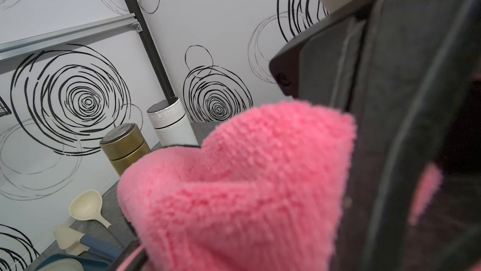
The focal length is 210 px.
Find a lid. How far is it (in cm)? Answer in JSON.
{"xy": [119, 143], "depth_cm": 31.9}
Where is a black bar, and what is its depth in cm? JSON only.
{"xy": [158, 68], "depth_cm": 85.1}
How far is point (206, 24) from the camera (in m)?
0.686
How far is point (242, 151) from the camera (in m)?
0.050
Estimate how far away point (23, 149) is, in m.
0.523
